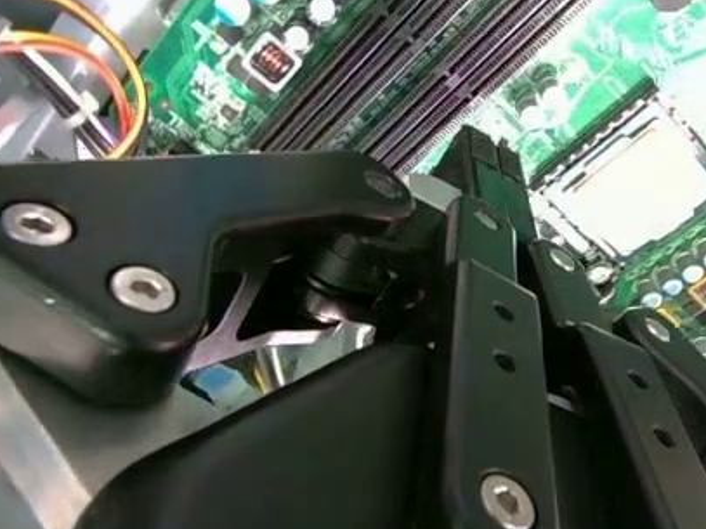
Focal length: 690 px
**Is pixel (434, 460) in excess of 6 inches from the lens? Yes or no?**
no

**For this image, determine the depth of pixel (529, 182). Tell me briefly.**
7.6 inches from the camera.

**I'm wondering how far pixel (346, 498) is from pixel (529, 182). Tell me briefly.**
About 5.7 inches apart.

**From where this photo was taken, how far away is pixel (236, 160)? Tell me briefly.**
Somewhere near 4.2 inches.

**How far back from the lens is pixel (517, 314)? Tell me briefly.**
3.8 inches or so.

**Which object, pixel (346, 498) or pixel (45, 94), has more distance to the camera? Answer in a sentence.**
It's pixel (45, 94).

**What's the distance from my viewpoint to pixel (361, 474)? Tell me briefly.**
Approximately 2.8 inches.

